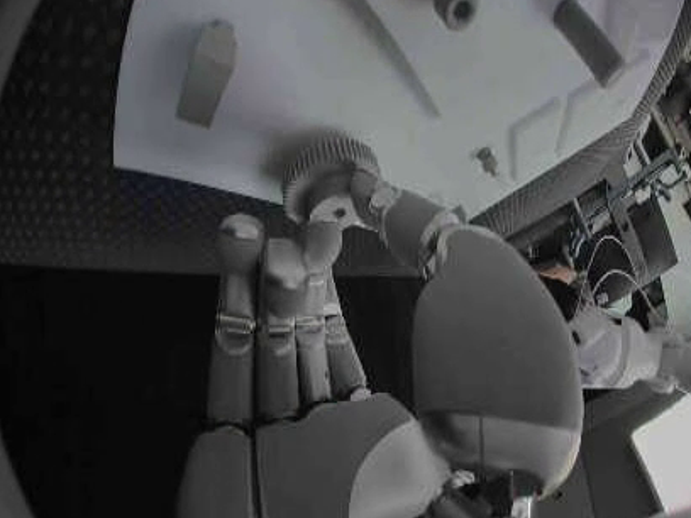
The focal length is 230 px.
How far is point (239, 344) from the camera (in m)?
0.078
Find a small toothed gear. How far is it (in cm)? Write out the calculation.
Location: (331, 159)
Edges: (283, 192), (373, 154)
Apparent span = sqrt((373 - 283)^2 + (192 - 154)^2) = 98 px
Real span: about 5.4 cm
Depth = focal length * real span / apparent span = 230 * 5.4 / 98 = 12.7 cm
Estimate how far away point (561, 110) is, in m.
0.142
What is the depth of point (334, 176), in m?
0.123
